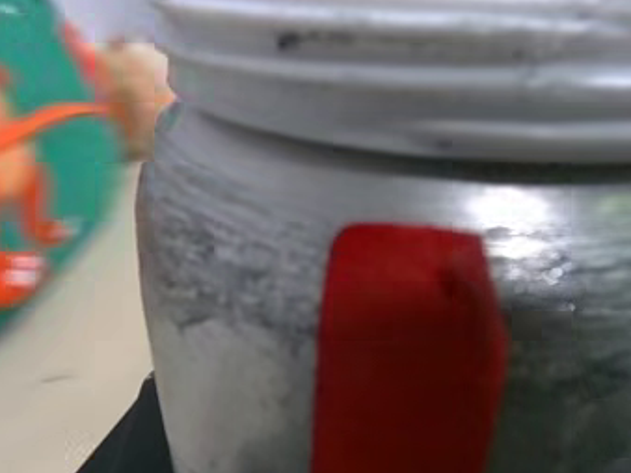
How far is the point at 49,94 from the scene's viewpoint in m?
0.401

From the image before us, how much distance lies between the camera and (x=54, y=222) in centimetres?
39.4

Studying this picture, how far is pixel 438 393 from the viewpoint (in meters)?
0.054

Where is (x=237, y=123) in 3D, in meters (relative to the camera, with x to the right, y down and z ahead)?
(-0.006, -0.009, 0.058)

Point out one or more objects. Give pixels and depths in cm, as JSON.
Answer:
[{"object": "jar", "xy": [462, 386], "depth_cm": 5.4}]

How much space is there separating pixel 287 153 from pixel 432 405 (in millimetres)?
22

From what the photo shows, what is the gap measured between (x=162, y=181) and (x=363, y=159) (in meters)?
0.017

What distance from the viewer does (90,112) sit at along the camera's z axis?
418 mm

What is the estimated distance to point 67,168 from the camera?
403 millimetres

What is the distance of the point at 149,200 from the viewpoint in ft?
0.202

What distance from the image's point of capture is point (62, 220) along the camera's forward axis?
0.398 metres

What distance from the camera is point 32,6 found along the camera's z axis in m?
0.406

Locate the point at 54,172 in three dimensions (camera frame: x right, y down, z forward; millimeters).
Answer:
(-138, -33, 397)
